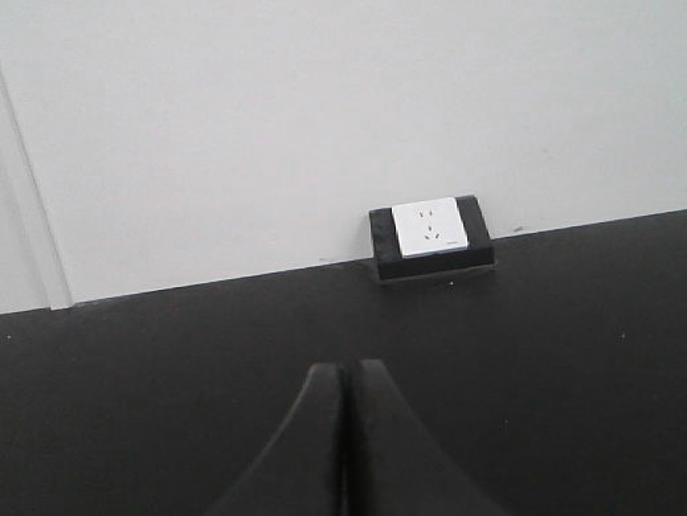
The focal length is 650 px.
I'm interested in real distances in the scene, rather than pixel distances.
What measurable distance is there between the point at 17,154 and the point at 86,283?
0.188 metres

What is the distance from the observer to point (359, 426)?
0.099 metres

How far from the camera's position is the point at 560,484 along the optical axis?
17.25 inches

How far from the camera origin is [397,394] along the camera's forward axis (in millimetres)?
100

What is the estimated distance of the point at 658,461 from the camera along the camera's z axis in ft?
1.459

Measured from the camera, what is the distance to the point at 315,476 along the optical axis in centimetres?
7.9

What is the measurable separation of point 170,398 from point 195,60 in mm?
412

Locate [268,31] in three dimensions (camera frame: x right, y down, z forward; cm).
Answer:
(-9.1, -27.5, 78.3)

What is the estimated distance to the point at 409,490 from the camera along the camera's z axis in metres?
0.076

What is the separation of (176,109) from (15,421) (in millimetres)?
402

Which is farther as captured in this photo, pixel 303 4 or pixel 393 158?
pixel 393 158

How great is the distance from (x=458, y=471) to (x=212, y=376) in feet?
1.936

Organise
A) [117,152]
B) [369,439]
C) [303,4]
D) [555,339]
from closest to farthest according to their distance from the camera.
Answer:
[369,439] < [555,339] < [303,4] < [117,152]

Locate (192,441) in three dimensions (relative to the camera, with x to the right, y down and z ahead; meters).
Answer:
(-0.125, 0.152, 0.548)

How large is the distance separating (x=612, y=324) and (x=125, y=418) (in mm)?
463

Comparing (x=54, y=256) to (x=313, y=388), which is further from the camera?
(x=54, y=256)

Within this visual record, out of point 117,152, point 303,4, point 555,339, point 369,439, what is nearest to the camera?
point 369,439

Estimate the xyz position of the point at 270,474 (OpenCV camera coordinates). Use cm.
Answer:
(-0.9, 2.6, 8.0)

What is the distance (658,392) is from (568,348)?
95 mm

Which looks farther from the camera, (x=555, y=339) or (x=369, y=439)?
(x=555, y=339)

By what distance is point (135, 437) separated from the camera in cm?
56.5

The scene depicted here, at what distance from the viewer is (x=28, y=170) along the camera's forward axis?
82.4 centimetres

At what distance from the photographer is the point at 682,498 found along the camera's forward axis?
41.2 centimetres
